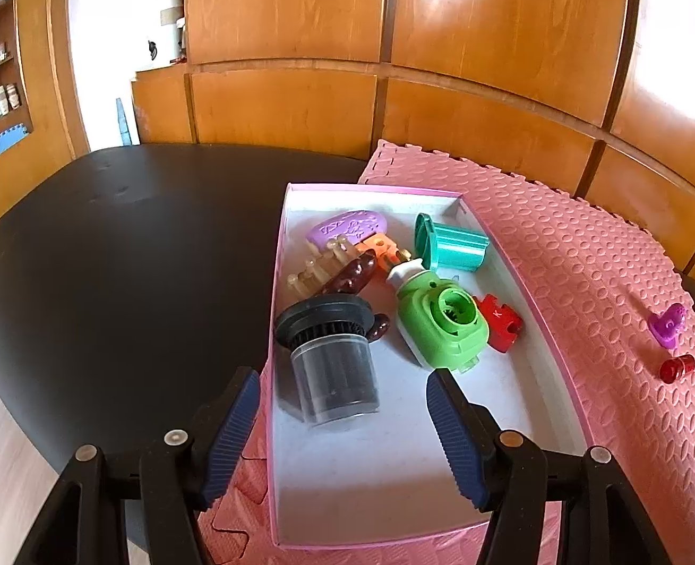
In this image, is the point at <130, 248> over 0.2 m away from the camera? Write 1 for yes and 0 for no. 1
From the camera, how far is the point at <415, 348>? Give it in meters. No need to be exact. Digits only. 0.19
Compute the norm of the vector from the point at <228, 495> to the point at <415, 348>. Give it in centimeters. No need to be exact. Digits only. 14
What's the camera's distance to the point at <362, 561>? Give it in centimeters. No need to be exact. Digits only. 12
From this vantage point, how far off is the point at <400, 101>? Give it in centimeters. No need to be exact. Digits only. 46
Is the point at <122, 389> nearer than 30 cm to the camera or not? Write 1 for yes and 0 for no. 1
